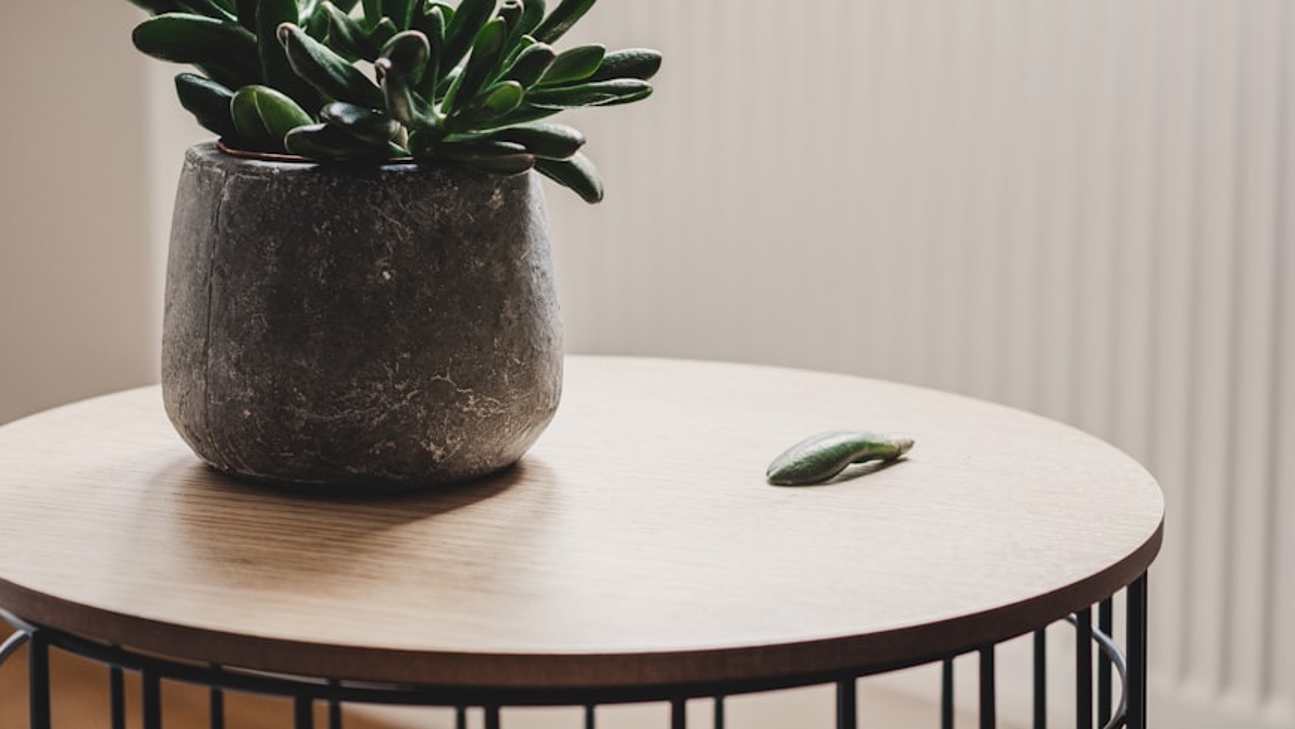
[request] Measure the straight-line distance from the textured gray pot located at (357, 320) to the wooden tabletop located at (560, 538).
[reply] 3.8 inches
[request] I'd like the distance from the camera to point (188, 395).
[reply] 33.0 inches
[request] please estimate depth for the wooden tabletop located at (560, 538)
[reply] 31.3 inches
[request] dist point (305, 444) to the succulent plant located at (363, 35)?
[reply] 5.4 inches
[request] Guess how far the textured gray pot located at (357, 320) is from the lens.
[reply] 31.9 inches
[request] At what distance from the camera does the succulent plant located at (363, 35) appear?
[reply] 32.6 inches
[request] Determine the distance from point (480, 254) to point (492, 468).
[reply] 3.0 inches
